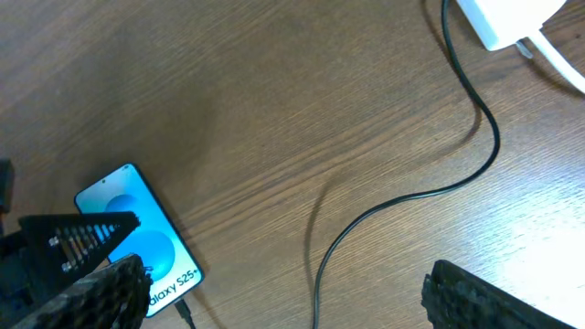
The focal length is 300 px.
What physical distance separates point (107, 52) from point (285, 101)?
23.6 cm

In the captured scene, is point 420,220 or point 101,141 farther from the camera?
point 101,141

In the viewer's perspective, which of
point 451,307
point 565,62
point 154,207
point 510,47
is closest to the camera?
point 451,307

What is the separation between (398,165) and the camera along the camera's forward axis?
0.292 metres

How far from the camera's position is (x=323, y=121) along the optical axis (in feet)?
1.008

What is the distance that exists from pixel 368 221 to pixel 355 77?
0.147 m

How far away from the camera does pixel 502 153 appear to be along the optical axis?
0.901ft

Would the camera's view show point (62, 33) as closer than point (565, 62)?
No

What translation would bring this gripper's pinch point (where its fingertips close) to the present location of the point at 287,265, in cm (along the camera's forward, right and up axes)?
(21.7, -0.2, -7.2)

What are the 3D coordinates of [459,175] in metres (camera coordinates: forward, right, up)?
(0.281, 0.162, -0.011)

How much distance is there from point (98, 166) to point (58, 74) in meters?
0.134

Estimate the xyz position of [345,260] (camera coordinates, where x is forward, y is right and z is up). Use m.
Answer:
(0.300, 0.057, -0.099)

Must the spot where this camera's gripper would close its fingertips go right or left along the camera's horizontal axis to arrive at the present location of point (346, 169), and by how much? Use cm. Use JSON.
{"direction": "right", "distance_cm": 5.8}

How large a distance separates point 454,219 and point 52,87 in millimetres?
496

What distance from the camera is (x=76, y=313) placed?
65 millimetres

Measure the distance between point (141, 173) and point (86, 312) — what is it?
30.3cm

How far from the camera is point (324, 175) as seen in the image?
1.004ft

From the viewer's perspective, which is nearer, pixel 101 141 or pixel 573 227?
pixel 573 227

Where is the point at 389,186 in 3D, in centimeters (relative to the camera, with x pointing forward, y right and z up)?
(29.3, 9.9, -2.3)

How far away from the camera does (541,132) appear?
0.269m

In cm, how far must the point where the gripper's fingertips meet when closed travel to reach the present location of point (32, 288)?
21.2

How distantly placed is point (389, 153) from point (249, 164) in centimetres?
14.5

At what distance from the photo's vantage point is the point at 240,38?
1.074 feet

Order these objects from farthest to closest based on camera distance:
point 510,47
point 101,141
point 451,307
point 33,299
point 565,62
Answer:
point 101,141 > point 510,47 > point 565,62 > point 33,299 > point 451,307

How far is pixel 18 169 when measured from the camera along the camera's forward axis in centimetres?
38.5

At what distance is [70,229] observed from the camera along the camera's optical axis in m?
0.221

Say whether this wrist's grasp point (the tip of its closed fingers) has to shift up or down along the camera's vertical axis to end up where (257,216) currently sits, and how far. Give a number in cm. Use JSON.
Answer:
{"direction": "down", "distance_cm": 2.2}
